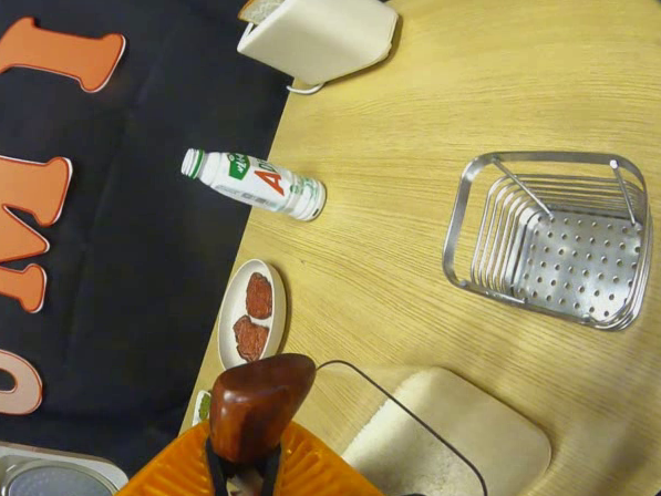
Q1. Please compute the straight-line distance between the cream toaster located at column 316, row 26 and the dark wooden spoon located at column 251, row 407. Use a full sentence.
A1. The direct distance between the cream toaster located at column 316, row 26 and the dark wooden spoon located at column 251, row 407 works out to 0.407 m.

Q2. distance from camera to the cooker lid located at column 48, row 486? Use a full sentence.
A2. The photo places the cooker lid located at column 48, row 486 at a depth of 0.269 m.

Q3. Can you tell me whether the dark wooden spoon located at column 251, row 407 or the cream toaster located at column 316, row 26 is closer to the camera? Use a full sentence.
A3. Between the cream toaster located at column 316, row 26 and the dark wooden spoon located at column 251, row 407, the nearer to the camera turns out to be the dark wooden spoon.

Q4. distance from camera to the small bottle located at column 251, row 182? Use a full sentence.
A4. From the lens, the small bottle located at column 251, row 182 is about 0.384 m away.

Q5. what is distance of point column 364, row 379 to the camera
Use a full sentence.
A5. Point column 364, row 379 appears at a camera distance of 0.317 m.

